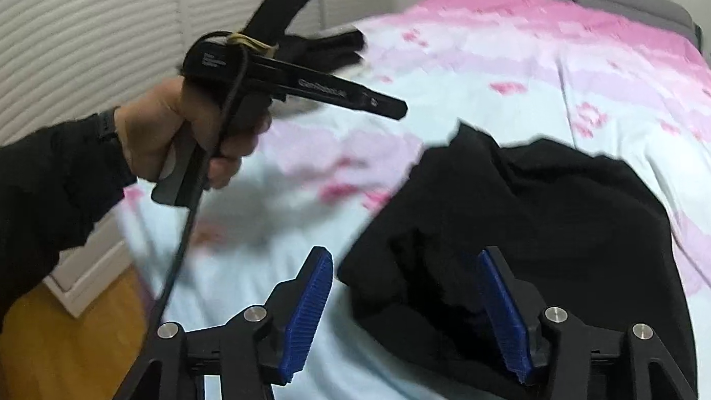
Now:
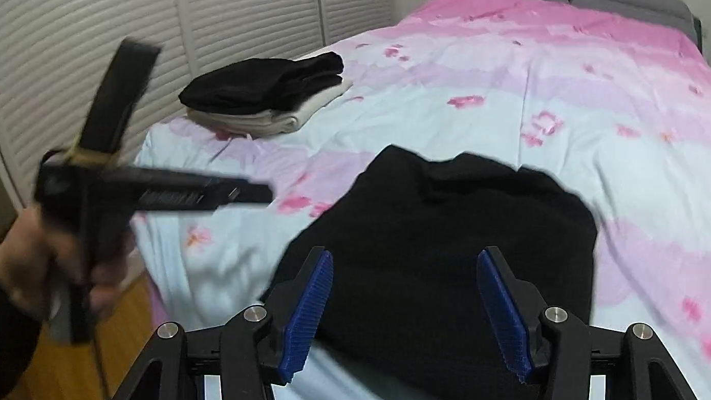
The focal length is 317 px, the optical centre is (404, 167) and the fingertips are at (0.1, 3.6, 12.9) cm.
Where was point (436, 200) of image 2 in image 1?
[520, 187]
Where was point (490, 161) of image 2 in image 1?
[567, 147]
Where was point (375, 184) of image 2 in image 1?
[452, 167]
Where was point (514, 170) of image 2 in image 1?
[591, 157]
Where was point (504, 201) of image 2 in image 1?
[594, 190]
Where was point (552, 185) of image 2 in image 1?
[631, 175]
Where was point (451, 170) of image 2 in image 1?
[529, 156]
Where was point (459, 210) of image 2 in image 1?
[543, 197]
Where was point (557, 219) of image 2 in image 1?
[644, 210]
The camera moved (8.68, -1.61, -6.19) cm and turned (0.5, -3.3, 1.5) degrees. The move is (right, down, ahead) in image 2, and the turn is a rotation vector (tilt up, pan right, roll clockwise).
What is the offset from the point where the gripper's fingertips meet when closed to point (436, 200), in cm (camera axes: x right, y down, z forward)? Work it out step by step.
Same point in image 1: (520, 187)
Lens distortion: small
Without the rotation = (520, 187) rotated by (-0.5, 3.3, -1.5) degrees = (542, 187)
Disparity in x = 542 - 436 = 106 px
Pixels from centre = 542 - 404 = 138 px
Depth = (focal length * move right - pixels from centre * move ahead) / disparity = (317 * 8.68 - 138 * (-6.19)) / 106 = (2751.56 - (-854.22)) / 106 = 3605.78 / 106 = 34.0 cm
Right of the camera = (x - centre x) * depth / focal length = (436 - 404) * 34.0 / 317 = 3.4 cm
Down from the camera = (y - centre y) * depth / focal length = (200 - 167) * 34.0 / 317 = 3.5 cm
Offset = (right, down, depth) - fingertips = (3.4, 3.5, 34.0) - (0.1, 3.6, 12.9) = (3.3, -0.1, 21.1) cm
If I closed now, would that point be between the fingertips? no
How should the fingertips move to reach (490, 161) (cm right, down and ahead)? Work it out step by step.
Same point in image 1: (567, 147)
Lens distortion: too large to triangulate
Depth by eye: about 36.7 cm
Right of the camera: about 10.2 cm
Down from the camera: about -0.8 cm
Offset = (right, down, depth) - fingertips = (10.2, -0.8, 36.7) - (0.1, 3.6, 12.9) = (10.1, -4.4, 23.8) cm
If I closed now, would that point be between the fingertips? no
